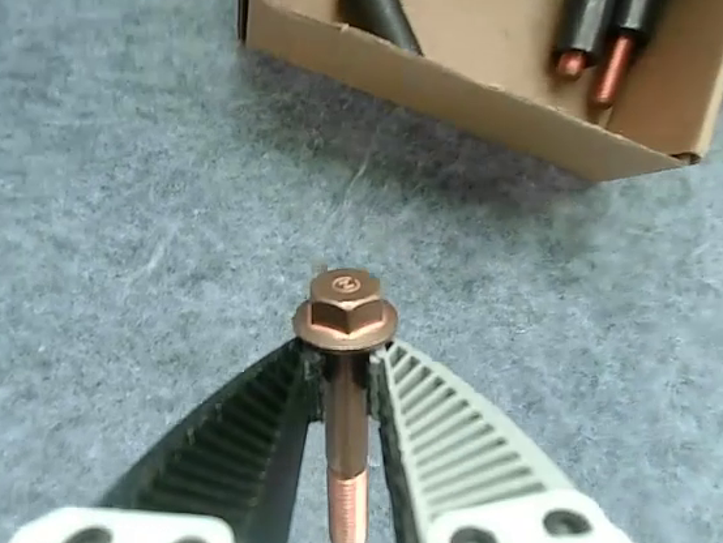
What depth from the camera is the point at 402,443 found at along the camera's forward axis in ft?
0.314

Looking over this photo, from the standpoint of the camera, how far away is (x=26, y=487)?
0.643 feet

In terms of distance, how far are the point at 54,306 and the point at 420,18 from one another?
0.531ft

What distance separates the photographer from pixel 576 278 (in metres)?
0.234

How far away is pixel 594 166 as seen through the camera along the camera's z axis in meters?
0.215

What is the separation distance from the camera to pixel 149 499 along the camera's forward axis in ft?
0.271

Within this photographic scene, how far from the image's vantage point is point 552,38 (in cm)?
22.5

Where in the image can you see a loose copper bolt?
[345, 440]

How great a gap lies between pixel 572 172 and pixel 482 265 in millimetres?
52

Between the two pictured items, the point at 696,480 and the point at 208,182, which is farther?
the point at 696,480

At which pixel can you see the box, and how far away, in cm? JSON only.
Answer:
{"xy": [474, 93], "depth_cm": 18.1}

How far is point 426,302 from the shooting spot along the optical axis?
0.729ft

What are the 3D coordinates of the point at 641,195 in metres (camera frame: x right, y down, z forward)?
(0.114, -0.031, 0.238)

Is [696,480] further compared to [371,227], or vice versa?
[696,480]

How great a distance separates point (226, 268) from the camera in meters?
0.207

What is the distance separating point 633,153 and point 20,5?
0.672ft

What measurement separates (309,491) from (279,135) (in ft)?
0.420

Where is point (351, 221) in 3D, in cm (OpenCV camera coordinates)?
(-0.4, -1.8, 21.5)

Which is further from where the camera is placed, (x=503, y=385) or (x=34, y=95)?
(x=503, y=385)
